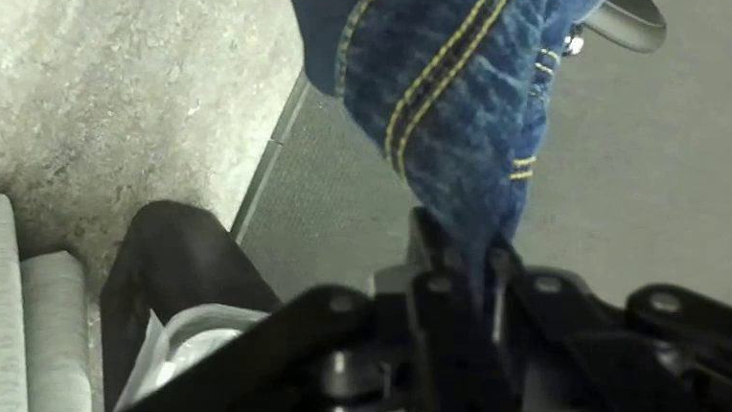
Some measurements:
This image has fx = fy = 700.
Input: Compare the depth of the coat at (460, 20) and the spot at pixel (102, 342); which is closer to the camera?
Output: coat at (460, 20)
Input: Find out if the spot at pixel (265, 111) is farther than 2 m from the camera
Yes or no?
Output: No
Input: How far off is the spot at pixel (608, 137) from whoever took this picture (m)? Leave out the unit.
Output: 1.92
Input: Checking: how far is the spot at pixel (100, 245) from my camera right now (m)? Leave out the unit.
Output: 1.45
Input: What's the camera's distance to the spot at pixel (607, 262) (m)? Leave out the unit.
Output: 2.15
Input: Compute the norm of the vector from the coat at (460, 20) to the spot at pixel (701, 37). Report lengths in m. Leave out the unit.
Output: 2.00
